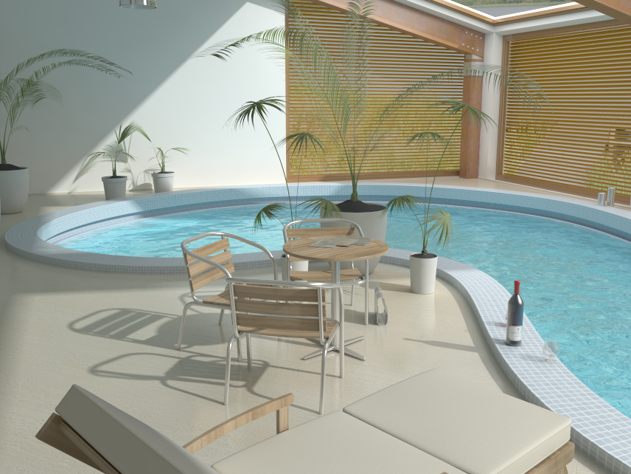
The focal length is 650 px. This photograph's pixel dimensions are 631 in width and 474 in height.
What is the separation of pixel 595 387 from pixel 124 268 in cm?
433

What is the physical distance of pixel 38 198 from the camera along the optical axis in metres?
11.2

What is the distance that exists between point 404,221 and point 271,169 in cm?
353

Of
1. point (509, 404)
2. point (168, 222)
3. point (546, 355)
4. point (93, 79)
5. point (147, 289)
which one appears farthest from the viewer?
point (93, 79)

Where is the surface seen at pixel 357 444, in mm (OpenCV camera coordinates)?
(152, 752, 2384)

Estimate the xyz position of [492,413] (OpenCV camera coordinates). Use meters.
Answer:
(0.71, 0.70, 2.60)

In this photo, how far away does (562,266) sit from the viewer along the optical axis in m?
7.71

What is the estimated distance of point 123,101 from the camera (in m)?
11.8

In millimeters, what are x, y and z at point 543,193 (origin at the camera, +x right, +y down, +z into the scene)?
(4206, -795, 11894)

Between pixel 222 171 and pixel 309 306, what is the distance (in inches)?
371

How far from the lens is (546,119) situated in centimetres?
1266

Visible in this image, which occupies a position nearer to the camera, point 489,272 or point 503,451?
point 503,451

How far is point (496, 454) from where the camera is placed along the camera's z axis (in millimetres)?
2312

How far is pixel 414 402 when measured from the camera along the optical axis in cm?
271

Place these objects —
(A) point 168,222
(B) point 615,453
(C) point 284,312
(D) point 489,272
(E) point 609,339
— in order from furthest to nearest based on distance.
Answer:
(A) point 168,222, (D) point 489,272, (E) point 609,339, (C) point 284,312, (B) point 615,453

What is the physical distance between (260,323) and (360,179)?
34.1 feet

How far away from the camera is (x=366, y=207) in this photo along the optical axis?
619cm

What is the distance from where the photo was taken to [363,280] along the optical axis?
15.9ft

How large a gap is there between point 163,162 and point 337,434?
998 centimetres

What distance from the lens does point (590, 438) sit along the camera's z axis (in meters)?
3.11

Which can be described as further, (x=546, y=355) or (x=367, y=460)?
(x=546, y=355)

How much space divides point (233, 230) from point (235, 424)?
24.8ft

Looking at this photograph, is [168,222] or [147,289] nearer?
[147,289]
